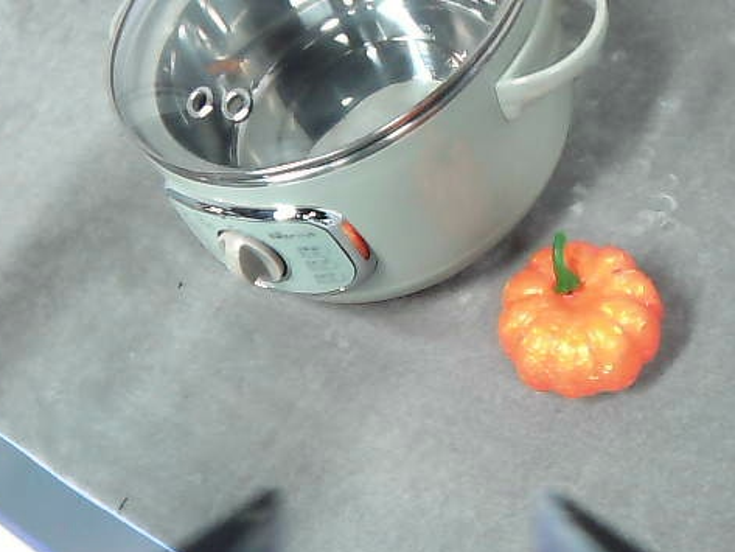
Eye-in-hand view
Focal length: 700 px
Which side of the frame, left or right, holds the knob?
left
After mirroring the image top-to-bottom, which would appear higher, the lid or the knob?
the knob
